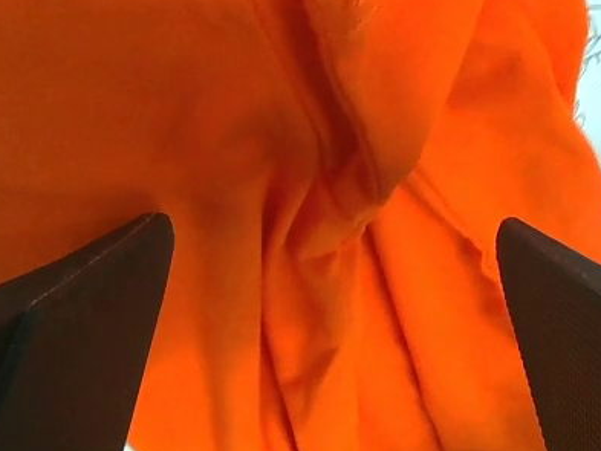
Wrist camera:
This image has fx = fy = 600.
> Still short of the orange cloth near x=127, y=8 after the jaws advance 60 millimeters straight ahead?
No.
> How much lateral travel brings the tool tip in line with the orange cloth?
44 millimeters left.
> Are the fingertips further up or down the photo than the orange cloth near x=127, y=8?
Down.
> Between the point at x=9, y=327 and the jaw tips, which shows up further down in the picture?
The point at x=9, y=327.
